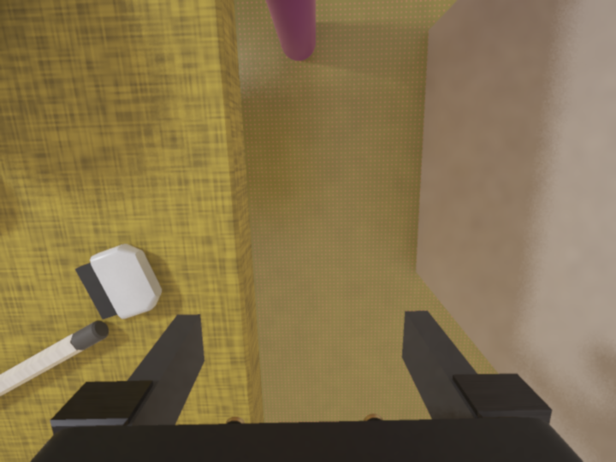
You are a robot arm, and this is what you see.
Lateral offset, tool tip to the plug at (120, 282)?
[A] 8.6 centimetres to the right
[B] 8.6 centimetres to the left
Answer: [B] 8.6 centimetres to the left
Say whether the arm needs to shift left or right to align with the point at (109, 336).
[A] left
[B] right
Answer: [A] left
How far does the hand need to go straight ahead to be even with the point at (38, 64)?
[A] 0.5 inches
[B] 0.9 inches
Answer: [B] 0.9 inches
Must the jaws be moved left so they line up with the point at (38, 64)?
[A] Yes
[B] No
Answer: [A] Yes
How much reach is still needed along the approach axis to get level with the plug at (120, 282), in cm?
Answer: 1.1 centimetres
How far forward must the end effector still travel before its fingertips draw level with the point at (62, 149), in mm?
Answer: 22 millimetres
